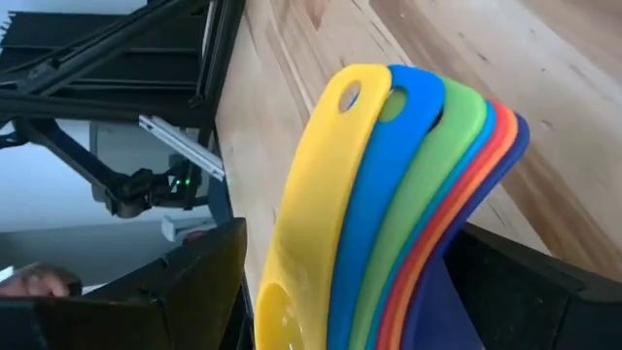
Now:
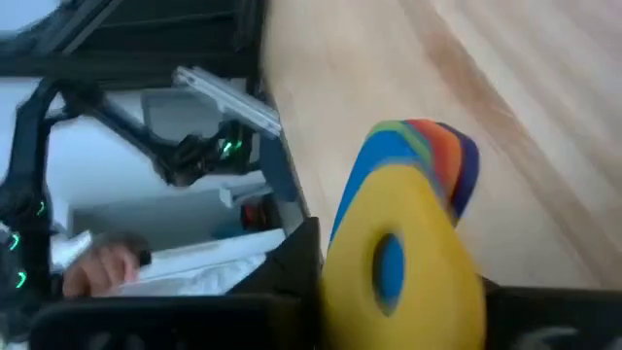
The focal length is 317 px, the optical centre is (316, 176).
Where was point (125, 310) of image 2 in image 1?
on the gripper
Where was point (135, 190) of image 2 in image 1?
[69, 215]
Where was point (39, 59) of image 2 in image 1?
[16, 100]
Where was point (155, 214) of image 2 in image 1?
[88, 243]
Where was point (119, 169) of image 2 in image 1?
[53, 192]
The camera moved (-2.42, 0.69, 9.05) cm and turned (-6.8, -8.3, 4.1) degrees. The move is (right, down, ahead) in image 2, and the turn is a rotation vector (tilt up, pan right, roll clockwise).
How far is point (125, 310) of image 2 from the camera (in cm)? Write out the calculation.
Match in image 1: it moves with the camera, so can't triangulate
Depth: about 3.5 cm
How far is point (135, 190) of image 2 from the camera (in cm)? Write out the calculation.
Match in image 1: (69, 215)
Lens distortion: small
Corrected for the turn = (69, 215) rotated by (6.8, 8.3, -4.1) degrees = (139, 190)
Disparity in x = 139 - 135 = 4 px, too small to triangulate
Depth: about 316.9 cm
